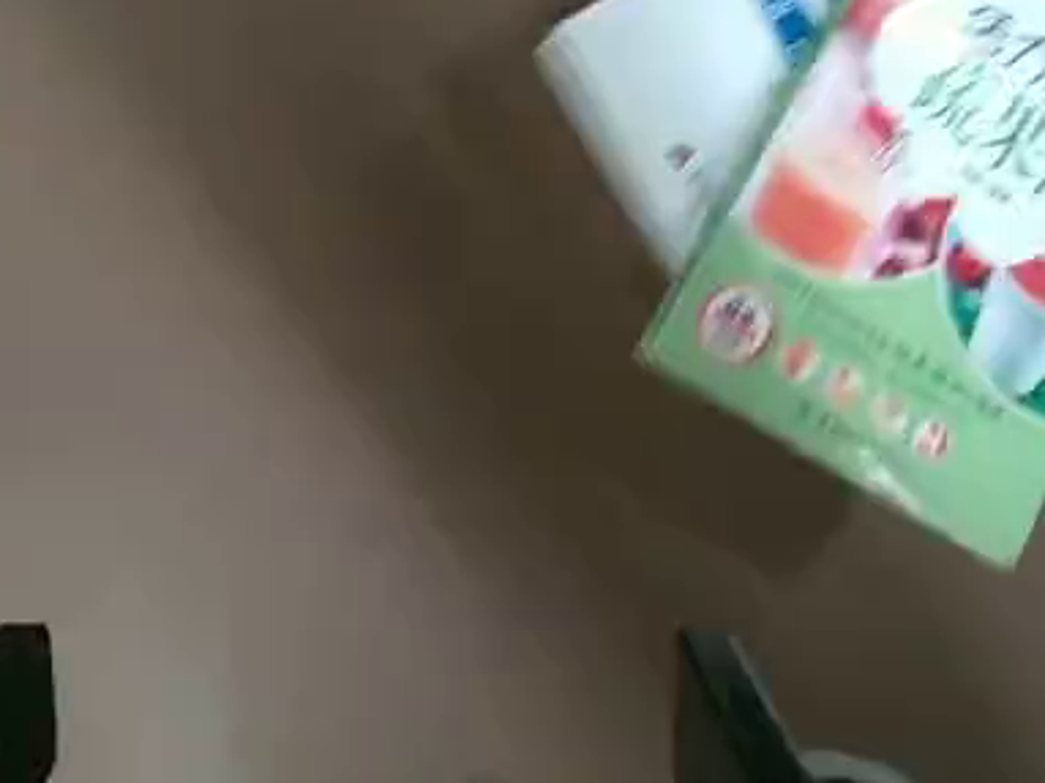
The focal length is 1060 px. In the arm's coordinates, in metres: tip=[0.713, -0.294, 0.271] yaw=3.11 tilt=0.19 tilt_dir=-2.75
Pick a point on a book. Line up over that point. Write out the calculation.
Book: at (1038, 88)
Going straight down, the gripper lands at: (301, 387)
Offset right in the image ≈ 0.289 m
Offset up in the image ≈ 0.119 m
Image right, in the arm's axes = (cos(yaw), sin(yaw)) = (cos(3.11), sin(3.11)) = (-1.000, 0.032)
Image up, in the arm's axes = (-sin(yaw), cos(yaw)) = (-0.032, -1.000)
Move = offset right × image right + offset up × image up = 0.289 × (-1.000, 0.032) + 0.119 × (-0.032, -1.000) = (-0.293, -0.110) m
Goal = tip + move = (0.713, -0.294) + (-0.293, -0.110) = (0.420, -0.404) m
Length of the move = √((-0.293)² + (-0.110)²) = 0.313 m
Already lined up (within 0.02 m)? 0.313 ≥ 0.02, so no
